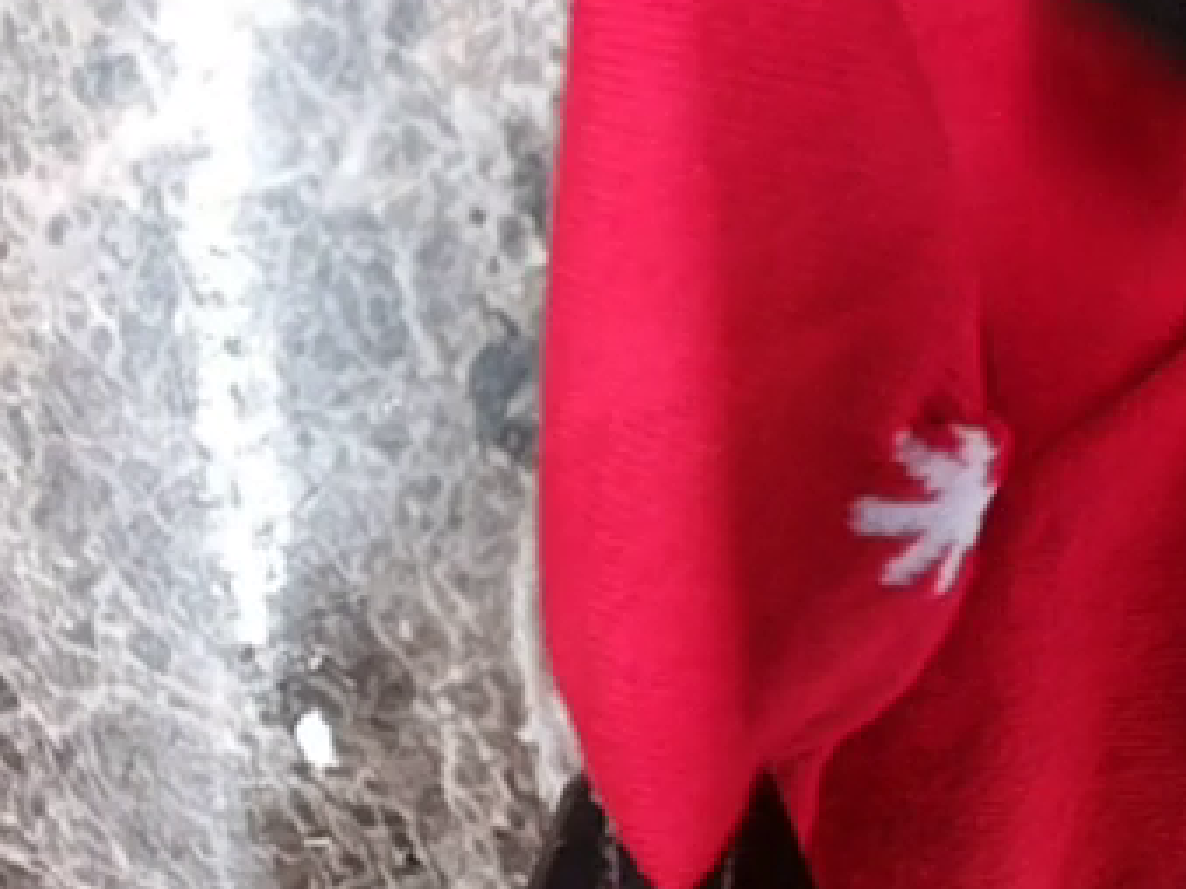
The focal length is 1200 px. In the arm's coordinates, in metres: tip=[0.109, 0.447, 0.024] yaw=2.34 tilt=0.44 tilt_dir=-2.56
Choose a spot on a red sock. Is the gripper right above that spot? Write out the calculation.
Red sock: pixel (1152, 540)
Going straight down, the gripper lands at: (659, 743)
Error right in the image ≈ 0.038 m
Error up in the image ≈ 0.018 m
Image right, in the arm's axes = (cos(yaw), sin(yaw)) = (cos(2.34), sin(2.34)) = (-0.696, 0.718)
Image up, in the arm's axes = (-sin(yaw), cos(yaw)) = (-0.718, -0.696)
Move = error right × image right + error up × image up = 0.038 × (-0.696, 0.718) + 0.018 × (-0.718, -0.696) = (-0.039, 0.015) m
Goal = tip + move = (0.109, 0.447) + (-0.039, 0.015) = (0.070, 0.462) m
Length of the move = √((-0.039)² + 0.015²) = 0.042 m
Lined up (within 0.02 m)? 0.042 ≥ 0.02, so no
